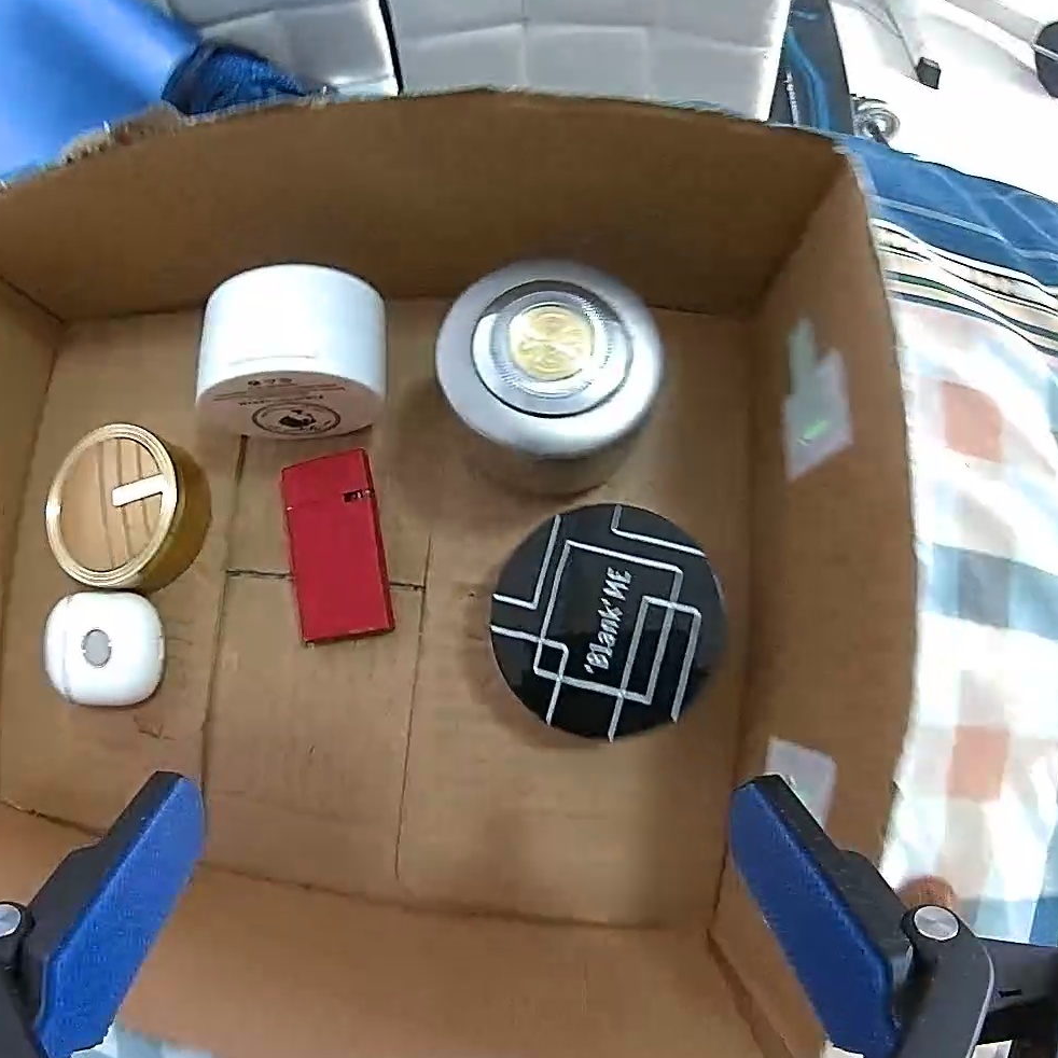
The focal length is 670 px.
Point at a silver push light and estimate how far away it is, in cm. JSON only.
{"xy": [548, 359], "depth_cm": 18.0}
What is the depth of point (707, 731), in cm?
22.0
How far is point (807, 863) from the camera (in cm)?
8.0
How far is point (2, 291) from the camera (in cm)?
22.1
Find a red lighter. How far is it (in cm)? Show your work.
Location: (336, 547)
Opposite edges: (320, 456), (350, 640)
Size in pixels = √((350 − 320)² + (640 − 456)²) = 186 px
Physical size ≈ 6.9 cm
Distance = focal length × physical size ÷ size in pixels = 670 × 6.9 ÷ 186 = 24.9 cm
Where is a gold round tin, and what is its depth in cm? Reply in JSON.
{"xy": [126, 504], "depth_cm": 22.1}
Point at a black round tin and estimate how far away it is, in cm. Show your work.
Location: (606, 621)
Opposite edges: (496, 661), (717, 582)
Size in pixels = √((717 − 496)² + (661 − 582)²) = 235 px
Physical size ≈ 7.3 cm
Distance = focal length × physical size ÷ size in pixels = 670 × 7.3 ÷ 235 = 20.8 cm
